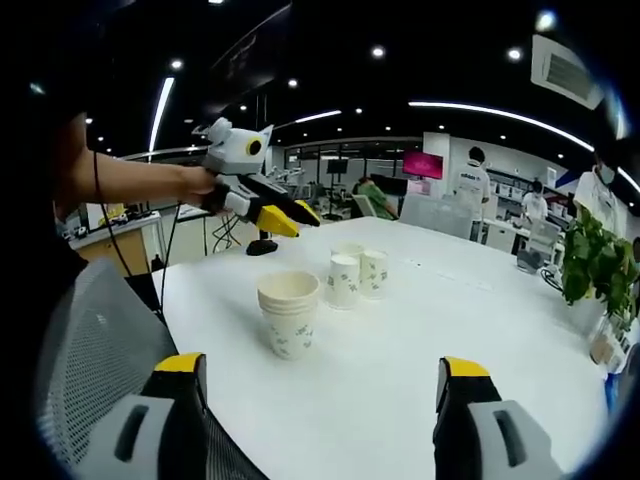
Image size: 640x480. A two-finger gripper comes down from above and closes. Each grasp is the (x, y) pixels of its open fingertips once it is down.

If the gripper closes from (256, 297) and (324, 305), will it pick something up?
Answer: Yes

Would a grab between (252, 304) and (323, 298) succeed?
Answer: Yes

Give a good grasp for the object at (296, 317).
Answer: [[252, 303], [325, 301]]

